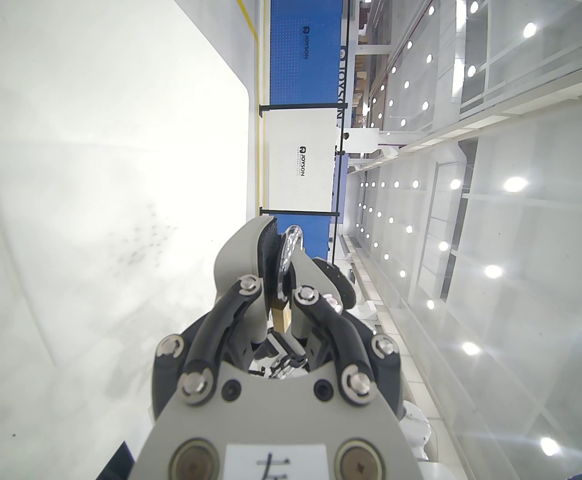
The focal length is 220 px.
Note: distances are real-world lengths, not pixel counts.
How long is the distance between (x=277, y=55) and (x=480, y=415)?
342.10 inches

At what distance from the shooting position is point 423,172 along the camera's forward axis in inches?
315.27

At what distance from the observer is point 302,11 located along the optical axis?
2.556m

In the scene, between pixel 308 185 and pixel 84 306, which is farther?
pixel 308 185

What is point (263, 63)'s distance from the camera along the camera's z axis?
2812mm

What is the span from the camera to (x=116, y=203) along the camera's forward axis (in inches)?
9.37

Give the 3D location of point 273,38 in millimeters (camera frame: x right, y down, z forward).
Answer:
(-123, -2635, 2708)

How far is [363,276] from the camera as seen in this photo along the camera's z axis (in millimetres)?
8961

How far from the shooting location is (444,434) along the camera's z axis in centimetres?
520.0

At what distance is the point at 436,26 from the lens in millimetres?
6333

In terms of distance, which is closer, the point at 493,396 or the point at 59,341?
the point at 59,341

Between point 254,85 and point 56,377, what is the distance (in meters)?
3.493

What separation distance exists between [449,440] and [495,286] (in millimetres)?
4240

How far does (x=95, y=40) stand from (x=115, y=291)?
0.850ft

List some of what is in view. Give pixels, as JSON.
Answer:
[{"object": "lock", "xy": [281, 317]}]

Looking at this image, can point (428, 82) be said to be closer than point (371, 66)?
Yes

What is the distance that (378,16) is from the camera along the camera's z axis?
8175 mm

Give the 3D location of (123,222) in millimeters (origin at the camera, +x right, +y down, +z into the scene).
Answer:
(-187, -22, 251)
